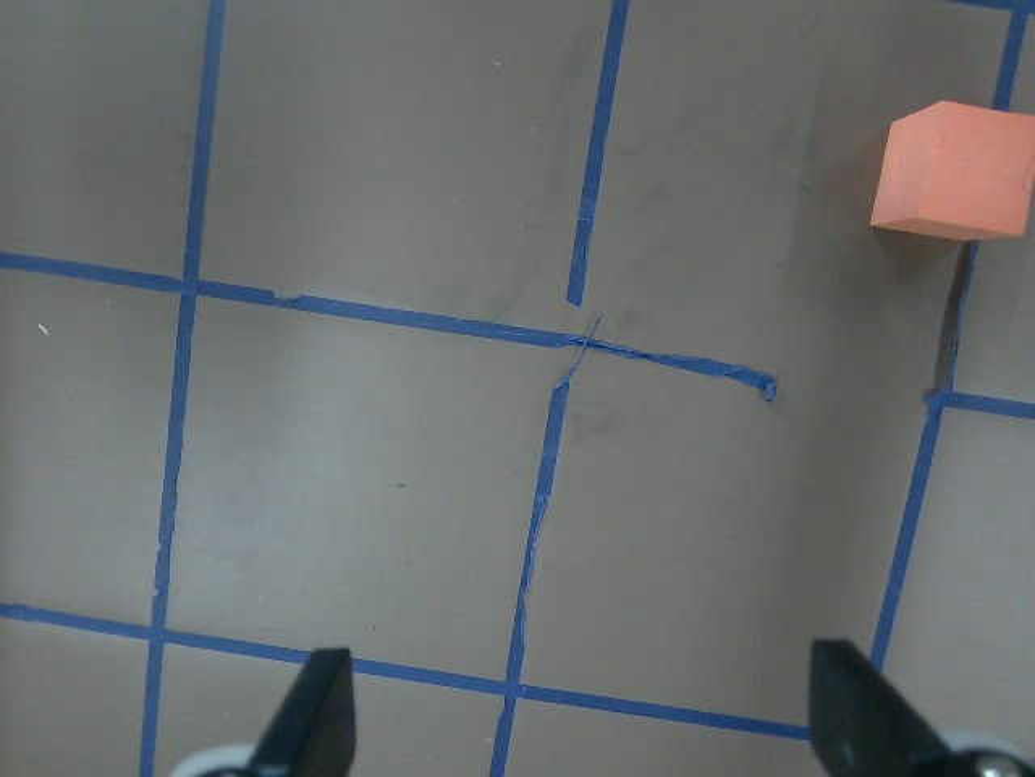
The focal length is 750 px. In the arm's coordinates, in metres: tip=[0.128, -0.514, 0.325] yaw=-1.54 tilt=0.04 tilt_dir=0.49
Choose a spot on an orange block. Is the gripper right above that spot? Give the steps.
Orange block: at (958, 170)
Spot straight below the gripper: (553, 446)
Offset right in the picture ≈ 0.219 m
Offset up in the picture ≈ 0.153 m
Picture right, in the arm's axes = (cos(yaw), sin(yaw)) = (cos(-1.54), sin(-1.54)) = (0.031, -1.000)
Picture up, in the arm's axes = (-sin(yaw), cos(yaw)) = (1.000, 0.031)
Move = offset right * picture right + offset up * picture up = 0.219 * (0.031, -1.000) + 0.153 * (1.000, 0.031) = (0.160, -0.214) m
Goal = tip + move = (0.128, -0.514) + (0.160, -0.214) = (0.288, -0.728) m
Distance to move = sqrt(0.160^2 + (-0.214)^2) = 0.267 m
Lined up (within 0.02 m)? 0.267 >= 0.02, so no
